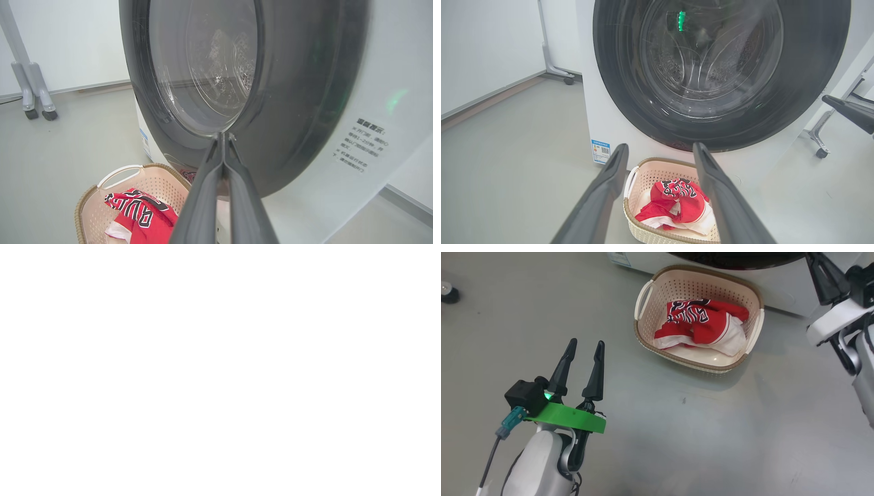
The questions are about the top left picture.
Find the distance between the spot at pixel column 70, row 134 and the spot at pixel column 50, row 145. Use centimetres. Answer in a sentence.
From the spot at pixel column 70, row 134 to the spot at pixel column 50, row 145 it is 7.7 cm.

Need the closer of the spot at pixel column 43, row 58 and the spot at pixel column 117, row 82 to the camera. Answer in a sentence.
In this photo, of the spot at pixel column 43, row 58 and the spot at pixel column 117, row 82, the one closer to the camera is the spot at pixel column 43, row 58.

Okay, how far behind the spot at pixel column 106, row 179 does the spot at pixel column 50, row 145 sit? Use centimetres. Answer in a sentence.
The distance from the camera to the spot at pixel column 50, row 145 minus the distance to the spot at pixel column 106, row 179 comes out to 18.6 cm.

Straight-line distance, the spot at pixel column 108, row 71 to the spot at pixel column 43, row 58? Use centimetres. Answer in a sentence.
The spot at pixel column 108, row 71 and the spot at pixel column 43, row 58 sit about 32.1 cm from each other.

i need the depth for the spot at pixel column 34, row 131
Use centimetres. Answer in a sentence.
The spot at pixel column 34, row 131 has a depth from the camera of 64.3 cm.

